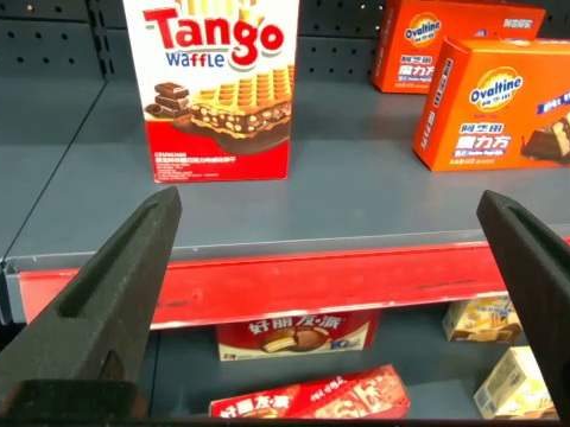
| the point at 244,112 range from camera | 283 millimeters |
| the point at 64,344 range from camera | 70 millimeters |
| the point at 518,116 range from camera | 313 millimeters |
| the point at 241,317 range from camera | 257 millimeters |
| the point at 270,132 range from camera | 293 millimeters |
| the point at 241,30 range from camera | 257 millimeters |
